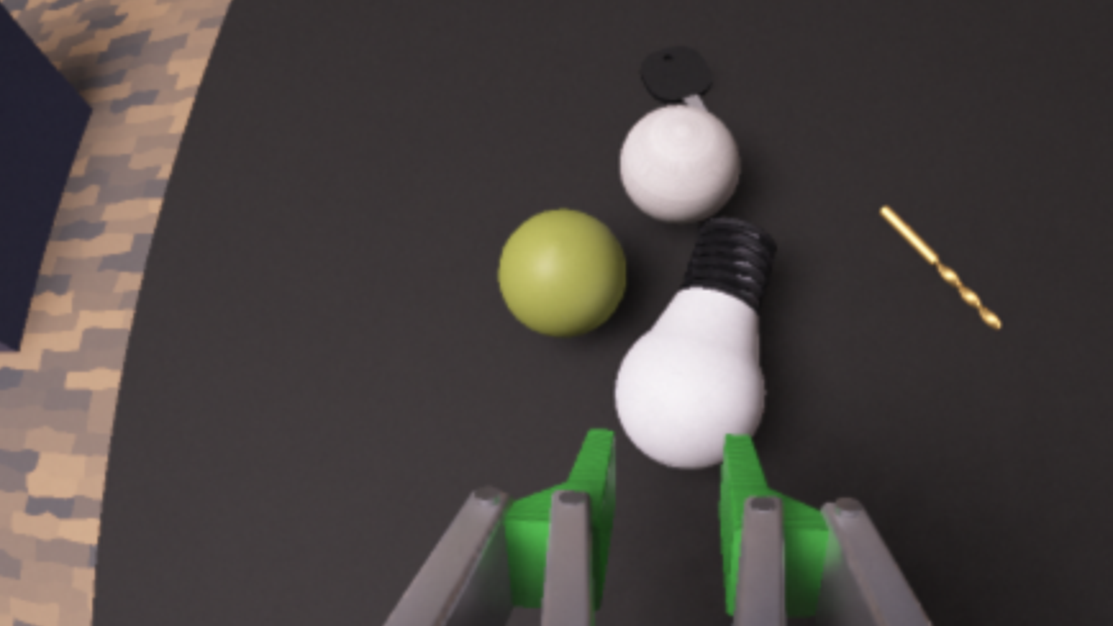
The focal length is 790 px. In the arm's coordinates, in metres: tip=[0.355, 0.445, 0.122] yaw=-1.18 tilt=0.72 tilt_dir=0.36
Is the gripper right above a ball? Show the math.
Ball: at (562, 273)
Where the gripper would land if it went straight down: (660, 517)
Error right in the picture ≈ -0.030 m
Error up in the picture ≈ 0.063 m
Picture right, in the arm's axes = (cos(yaw), sin(yaw)) = (cos(-1.18), sin(-1.18)) = (0.381, -0.925)
Picture up, in the arm's axes = (-sin(yaw), cos(yaw)) = (0.925, 0.381)
Move = error right * picture right + error up * picture up = -0.030 * (0.381, -0.925) + 0.063 * (0.925, 0.381) = (0.047, 0.052) m
Goal = tip + move = (0.355, 0.445) + (0.047, 0.052) = (0.402, 0.497) m
Length of the move = sqrt(0.047^2 + 0.052^2) = 0.070 m
Lined up (within 0.02 m)? 0.070 >= 0.02, so no
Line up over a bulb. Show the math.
Bulb: at (701, 352)
Where the gripper would land if it went straight down: (660, 517)
Error right in the picture ≈ 0.010 m
Error up in the picture ≈ 0.039 m
Picture right, in the arm's axes = (cos(yaw), sin(yaw)) = (cos(-1.18), sin(-1.18)) = (0.381, -0.925)
Picture up, in the arm's axes = (-sin(yaw), cos(yaw)) = (0.925, 0.381)
Move = error right * picture right + error up * picture up = 0.010 * (0.381, -0.925) + 0.039 * (0.925, 0.381) = (0.040, 0.006) m
Goal = tip + move = (0.355, 0.445) + (0.040, 0.006) = (0.395, 0.451) m
Length of the move = sqrt(0.040^2 + 0.006^2) = 0.040 m
Lined up to begin with (within 0.02 m)? 0.040 >= 0.02, so no
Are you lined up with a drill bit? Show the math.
Drill bit: at (934, 260)
Where the gripper would land if it went straight down: (660, 517)
Error right in the picture ≈ 0.095 m
Error up in the picture ≈ 0.091 m
Picture right, in the arm's axes = (cos(yaw), sin(yaw)) = (cos(-1.18), sin(-1.18)) = (0.381, -0.925)
Picture up, in the arm's axes = (-sin(yaw), cos(yaw)) = (0.925, 0.381)
Move = error right * picture right + error up * picture up = 0.095 * (0.381, -0.925) + 0.091 * (0.925, 0.381) = (0.120, -0.053) m
Goal = tip + move = (0.355, 0.445) + (0.120, -0.053) = (0.475, 0.392) m
Length of the move = sqrt(0.120^2 + (-0.053)^2) = 0.131 m
Lined up (within 0.02 m)? 0.131 >= 0.02, so no
